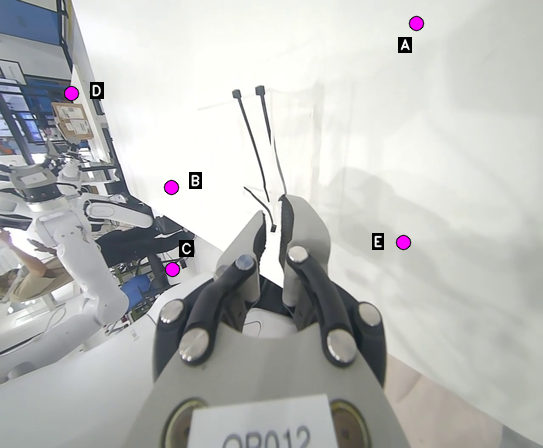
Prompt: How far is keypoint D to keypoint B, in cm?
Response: roughly 214.7 centimeters

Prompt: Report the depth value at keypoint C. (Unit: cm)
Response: roughly 358.6 centimeters

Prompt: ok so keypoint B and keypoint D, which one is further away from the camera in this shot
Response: keypoint D

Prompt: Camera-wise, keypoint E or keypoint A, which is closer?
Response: keypoint A

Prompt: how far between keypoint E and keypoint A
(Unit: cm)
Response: roughly 11.4 centimeters

